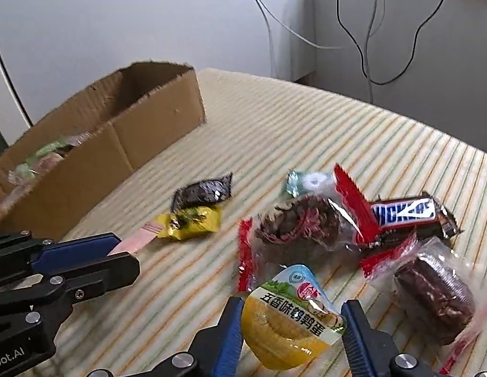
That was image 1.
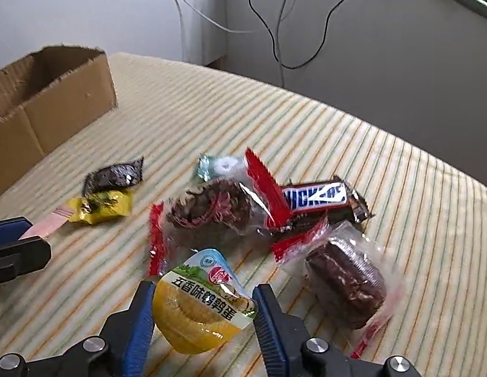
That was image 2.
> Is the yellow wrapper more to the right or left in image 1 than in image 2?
Right
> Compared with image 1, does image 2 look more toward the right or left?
Right
